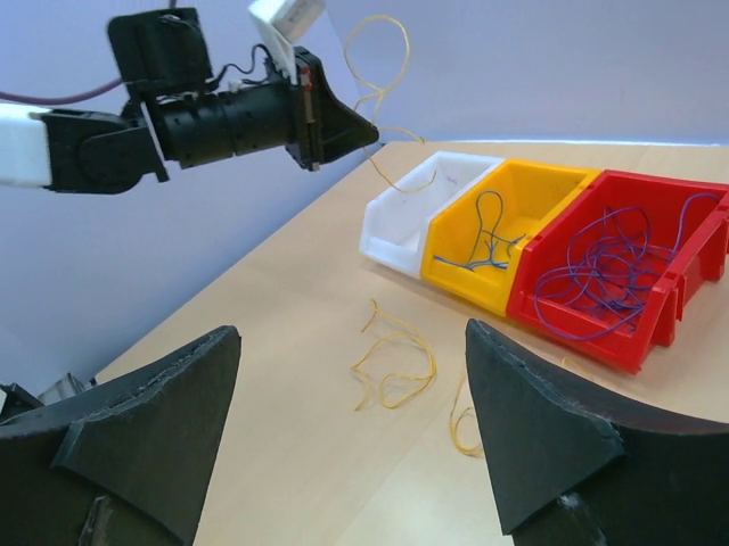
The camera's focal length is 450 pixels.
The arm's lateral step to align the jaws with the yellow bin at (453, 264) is ten centimetres right.
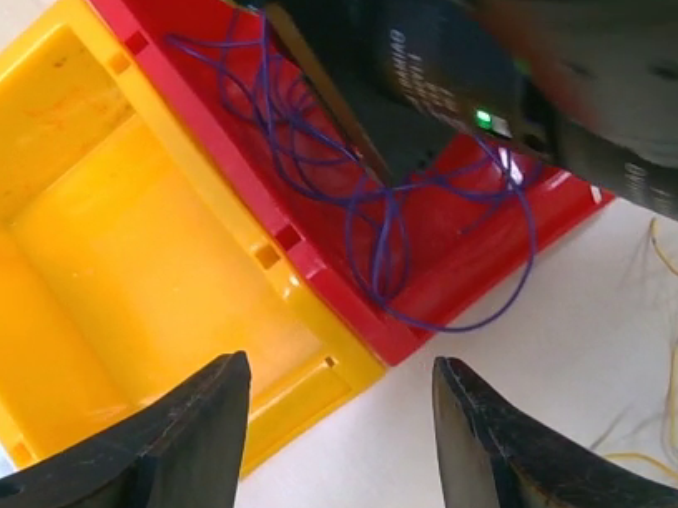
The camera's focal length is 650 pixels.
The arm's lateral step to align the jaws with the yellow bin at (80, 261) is thirteen centimetres left.
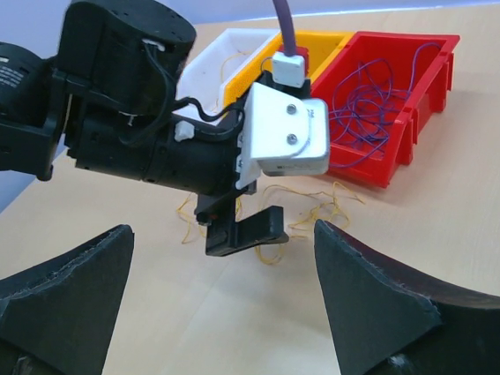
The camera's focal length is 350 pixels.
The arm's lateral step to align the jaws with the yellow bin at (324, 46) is thirteen centimetres right.
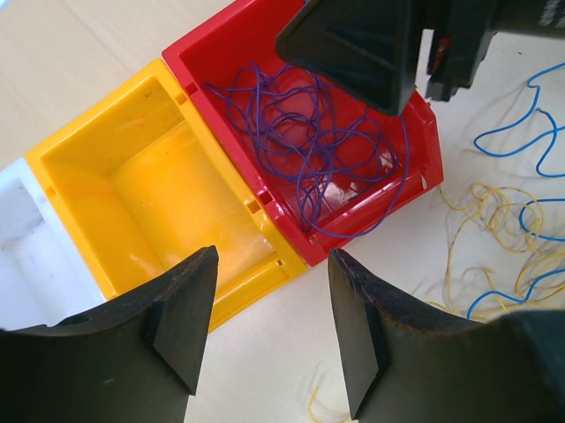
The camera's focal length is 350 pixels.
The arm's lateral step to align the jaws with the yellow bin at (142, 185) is twelve centimetres left.
